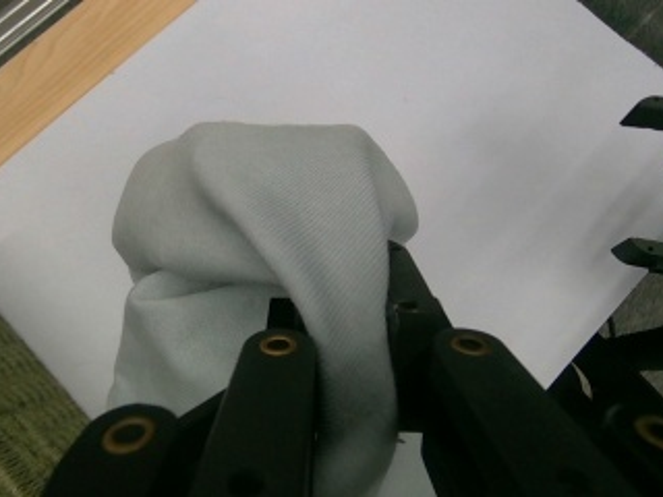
Roughly how much farther back than the cloth at (278, 239) is the surface at (637, 212)?
0.36 metres
Depth reading at the surface at (104, 384)?
0.37 metres
am i right that the surface at (655, 311) is further from camera than the surface at (295, 297)
yes
i need the depth for the surface at (67, 65)
0.43 metres
